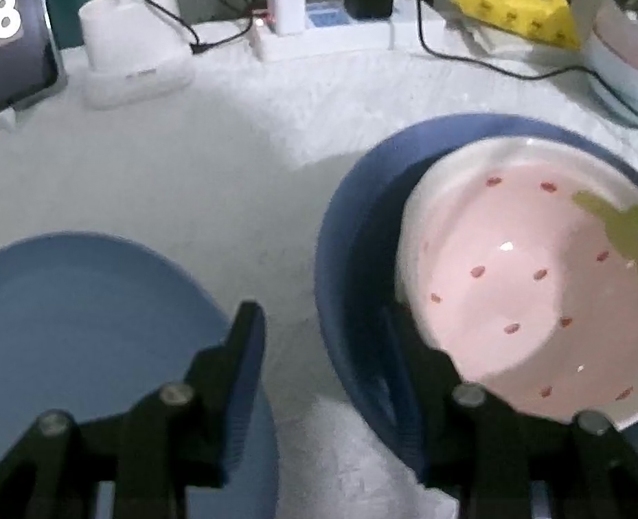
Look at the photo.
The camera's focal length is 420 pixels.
> Give the depth of the point at (387,63) relative to the camera. [mm] A rough figure will do. Tell me briefly.
Somewhere near 345 millimetres.
> Is the pink strawberry-patterned bowl at (547,304) or the white quilted tablecloth at (198,179) the nearer one? Answer in a sentence.
I'd say the pink strawberry-patterned bowl.
> Along the viewing direction, how far away is the flat blue plate at (45,352) (mm)? A rough figure will do. Answer in a sentence.
I'd say 174 millimetres.
> Distance of the point at (387,63) relative to the flat blue plate at (45,352) (mm)? A rough figure will do. Answer in a sentence.
It comes to 343 millimetres.
> Answer this for the image: the yellow packet at (519,7) closer to the camera than the point at (193,331)? Write 1 for yes and 0 for no.
0
